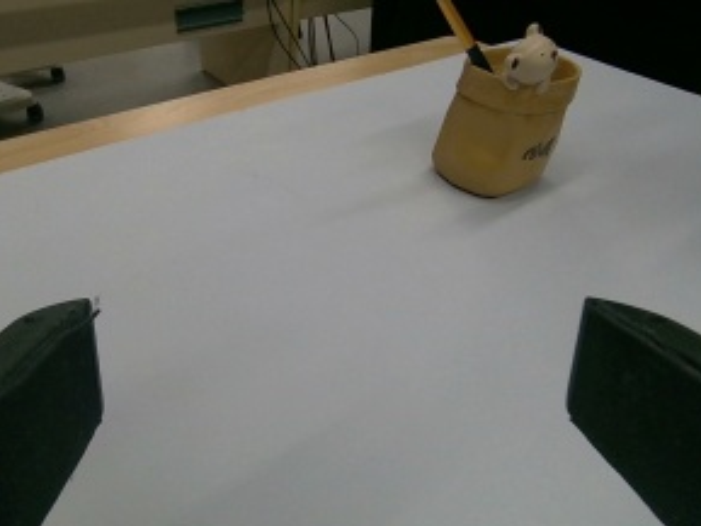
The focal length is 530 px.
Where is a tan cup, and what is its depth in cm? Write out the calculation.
Location: (503, 122)
Edges: (451, 100), (556, 139)
Span in the image = sqrt((556 - 451)^2 + (139 - 100)^2) = 112 px
True span ≈ 7.2 cm
Depth = focal length * true span / span in the image = 530 * 7.2 / 112 = 34.1 cm
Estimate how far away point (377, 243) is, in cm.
31.7
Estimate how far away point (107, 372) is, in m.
0.24
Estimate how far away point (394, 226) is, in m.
0.33
